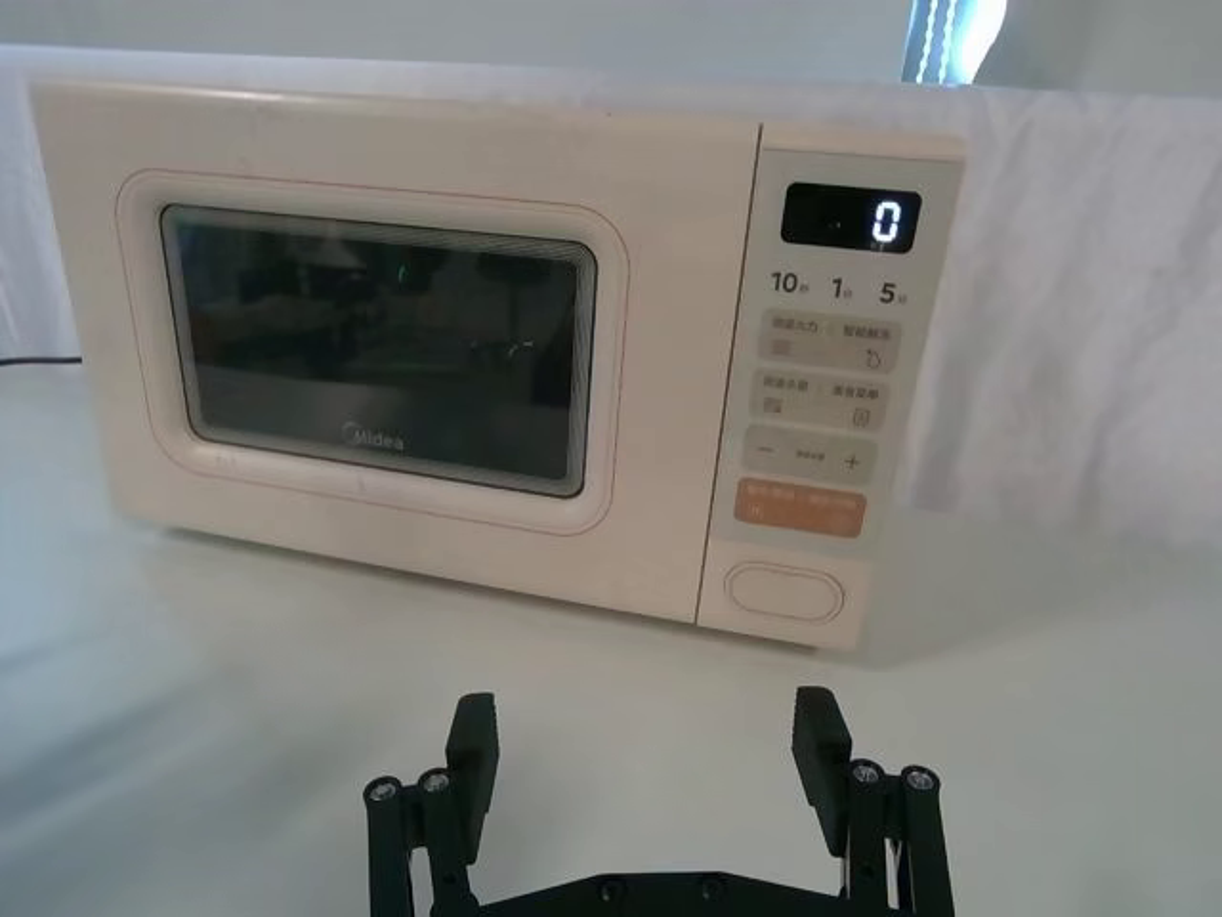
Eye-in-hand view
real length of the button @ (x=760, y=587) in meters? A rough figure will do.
0.06 metres

